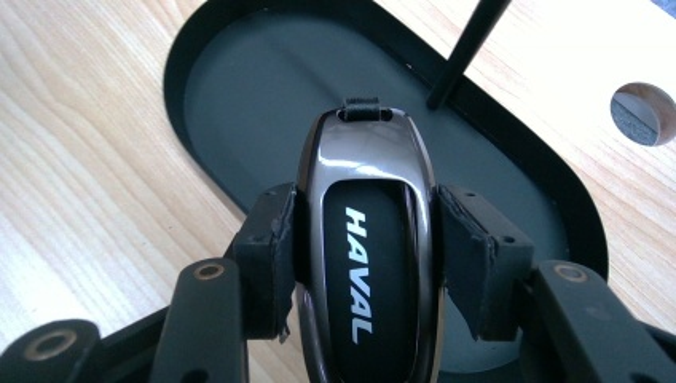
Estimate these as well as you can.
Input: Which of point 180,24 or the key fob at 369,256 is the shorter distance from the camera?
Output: the key fob at 369,256
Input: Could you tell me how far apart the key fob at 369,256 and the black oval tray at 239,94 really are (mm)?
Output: roughly 191 mm
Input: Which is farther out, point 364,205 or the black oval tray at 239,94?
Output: the black oval tray at 239,94
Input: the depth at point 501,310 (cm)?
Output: roughly 7.2 cm
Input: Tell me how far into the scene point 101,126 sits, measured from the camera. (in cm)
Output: roughly 23.5 cm
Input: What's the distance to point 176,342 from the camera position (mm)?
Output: roughly 51 mm
